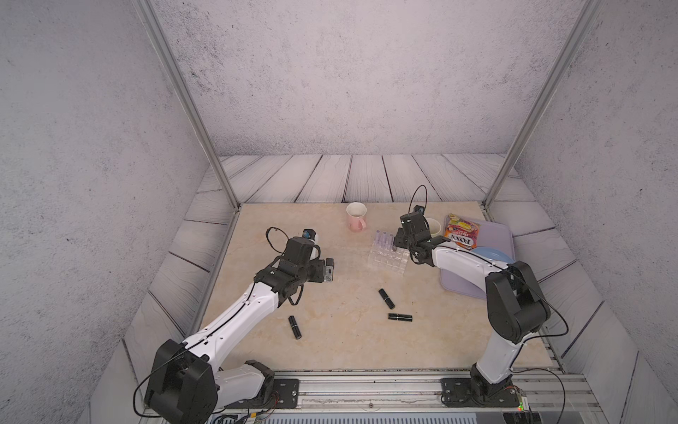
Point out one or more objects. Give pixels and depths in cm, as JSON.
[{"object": "aluminium base rail", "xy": [402, 391], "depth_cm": 75.8}, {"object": "pink ceramic mug", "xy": [357, 211], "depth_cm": 108.6}]
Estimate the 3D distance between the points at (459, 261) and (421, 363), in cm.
39.7
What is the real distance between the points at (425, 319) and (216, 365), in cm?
66.2
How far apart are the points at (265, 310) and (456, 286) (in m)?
0.691
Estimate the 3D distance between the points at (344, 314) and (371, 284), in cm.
15.0
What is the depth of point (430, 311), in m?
0.905
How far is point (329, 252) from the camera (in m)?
1.071
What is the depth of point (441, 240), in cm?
70.3
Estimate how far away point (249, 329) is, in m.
0.511
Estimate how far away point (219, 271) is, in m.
1.017
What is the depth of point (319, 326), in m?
0.873
